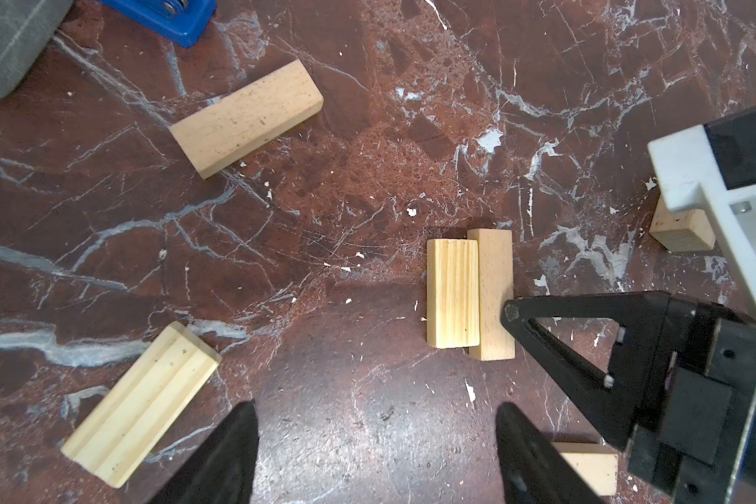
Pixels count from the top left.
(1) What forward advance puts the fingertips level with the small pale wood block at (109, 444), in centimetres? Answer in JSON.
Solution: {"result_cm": 3.3}
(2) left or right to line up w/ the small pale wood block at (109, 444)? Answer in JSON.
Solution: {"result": "left"}
